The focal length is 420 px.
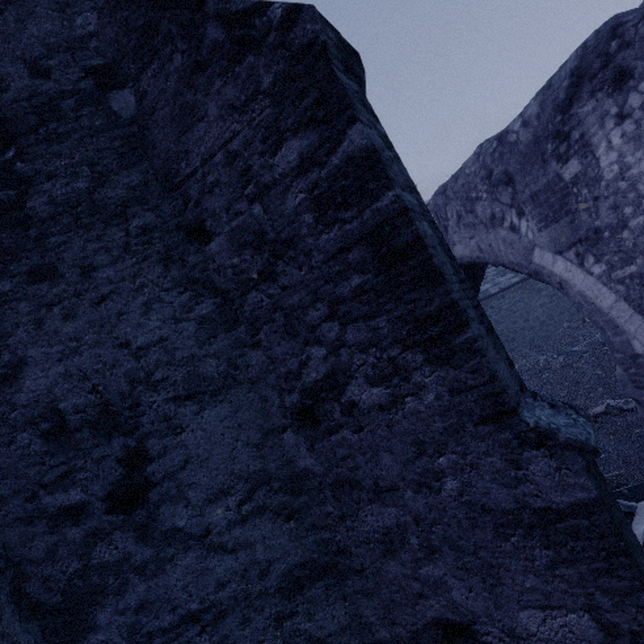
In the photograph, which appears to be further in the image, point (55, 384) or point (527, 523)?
point (55, 384)

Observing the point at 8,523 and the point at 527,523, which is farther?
the point at 8,523

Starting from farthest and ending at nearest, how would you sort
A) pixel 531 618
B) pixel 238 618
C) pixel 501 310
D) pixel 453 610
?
pixel 501 310
pixel 238 618
pixel 453 610
pixel 531 618

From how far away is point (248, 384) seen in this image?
298 centimetres

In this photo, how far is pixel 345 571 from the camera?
9.30 feet

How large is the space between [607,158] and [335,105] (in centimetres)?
283

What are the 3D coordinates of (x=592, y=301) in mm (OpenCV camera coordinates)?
(2926, -212, 4681)

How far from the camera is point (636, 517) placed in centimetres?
419

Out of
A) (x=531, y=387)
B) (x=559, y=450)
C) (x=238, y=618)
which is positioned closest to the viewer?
(x=559, y=450)

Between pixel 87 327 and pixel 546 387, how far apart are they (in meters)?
11.0

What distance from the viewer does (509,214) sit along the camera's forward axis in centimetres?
544

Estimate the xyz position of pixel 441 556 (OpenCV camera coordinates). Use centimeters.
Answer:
(73, 145, 253)

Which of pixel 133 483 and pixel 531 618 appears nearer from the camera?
pixel 531 618

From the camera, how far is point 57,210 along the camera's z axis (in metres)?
2.99

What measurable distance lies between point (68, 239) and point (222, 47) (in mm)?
1654

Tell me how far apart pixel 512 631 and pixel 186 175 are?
359cm

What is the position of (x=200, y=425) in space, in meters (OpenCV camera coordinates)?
(-0.86, 0.73, 2.88)

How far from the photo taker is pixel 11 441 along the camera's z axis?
2688 mm

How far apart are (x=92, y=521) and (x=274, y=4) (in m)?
3.42

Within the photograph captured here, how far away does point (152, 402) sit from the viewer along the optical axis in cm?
287

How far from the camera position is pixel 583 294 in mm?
4774

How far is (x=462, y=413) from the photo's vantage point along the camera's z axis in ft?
7.90

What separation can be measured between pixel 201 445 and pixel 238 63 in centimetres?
251
